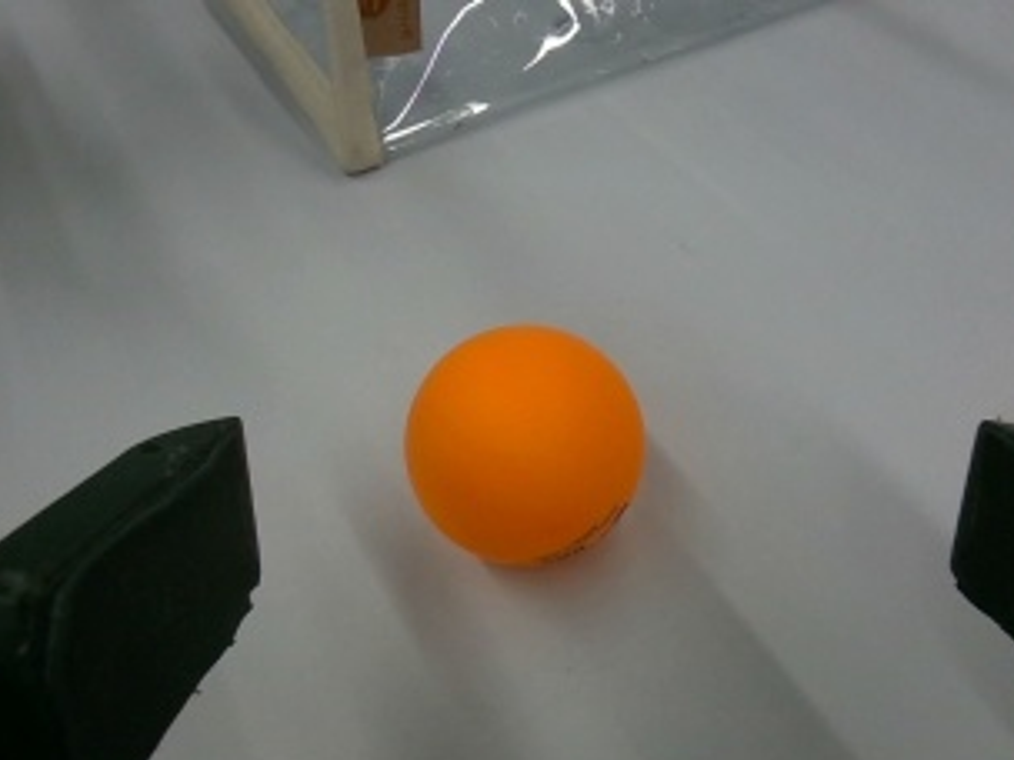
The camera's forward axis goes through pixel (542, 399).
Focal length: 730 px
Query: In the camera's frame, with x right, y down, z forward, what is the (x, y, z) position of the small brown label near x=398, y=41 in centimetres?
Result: [-3.7, -9.2, 18.6]
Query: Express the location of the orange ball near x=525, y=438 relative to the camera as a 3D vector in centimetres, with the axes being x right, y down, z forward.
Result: [-0.3, 0.6, 10.7]
